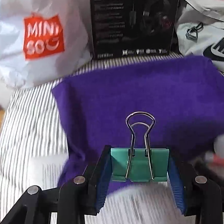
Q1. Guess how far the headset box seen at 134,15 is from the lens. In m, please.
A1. 0.316 metres.

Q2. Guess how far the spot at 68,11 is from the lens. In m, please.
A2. 0.241 metres.

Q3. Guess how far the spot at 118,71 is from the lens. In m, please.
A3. 0.316 metres.

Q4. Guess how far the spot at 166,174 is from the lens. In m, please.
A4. 0.102 metres.

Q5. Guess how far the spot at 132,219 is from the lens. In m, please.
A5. 0.166 metres.

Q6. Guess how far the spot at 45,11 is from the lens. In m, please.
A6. 0.208 metres.

